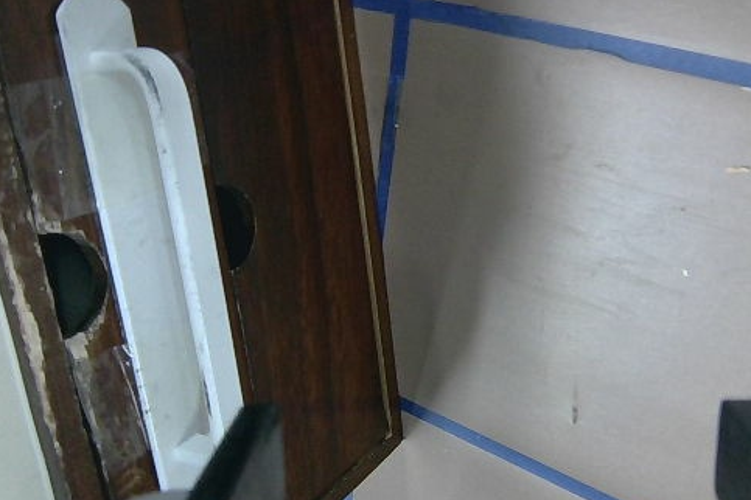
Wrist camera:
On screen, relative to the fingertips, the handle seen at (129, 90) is higher.
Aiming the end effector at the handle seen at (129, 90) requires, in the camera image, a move up.
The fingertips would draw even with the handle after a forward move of 10.6 cm.
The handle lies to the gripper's left.
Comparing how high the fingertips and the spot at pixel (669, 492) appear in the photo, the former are higher.
